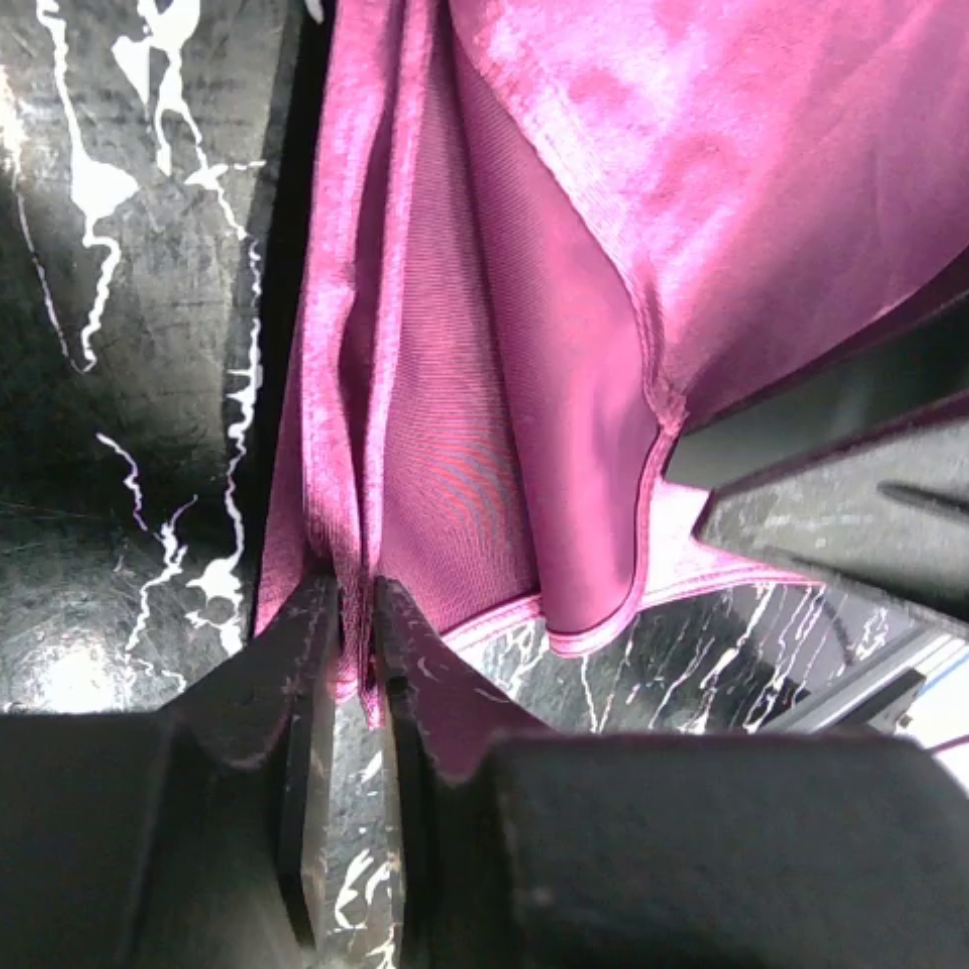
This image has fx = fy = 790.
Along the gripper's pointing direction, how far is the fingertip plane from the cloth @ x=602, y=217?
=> 5.7 centimetres
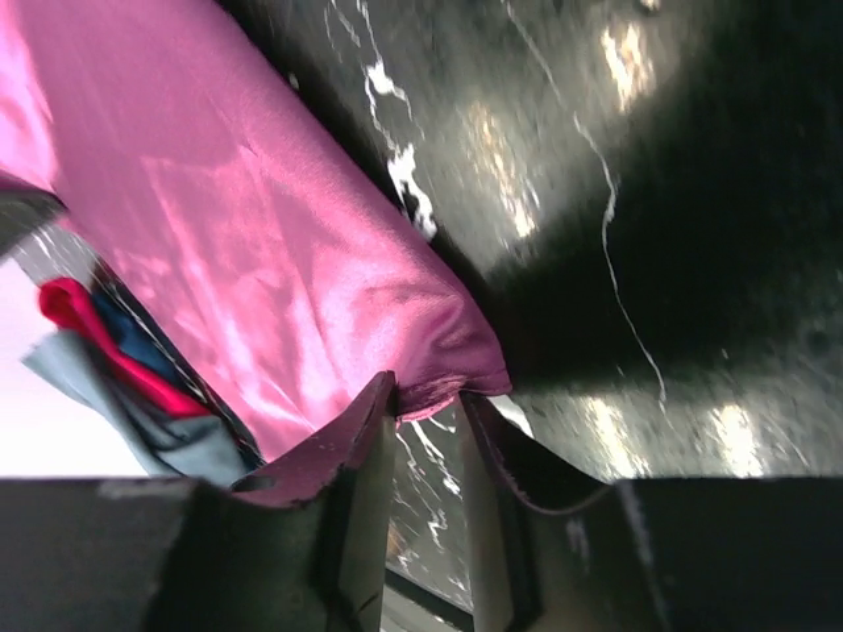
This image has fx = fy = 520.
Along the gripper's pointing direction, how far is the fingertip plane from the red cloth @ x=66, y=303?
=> 18.3 centimetres
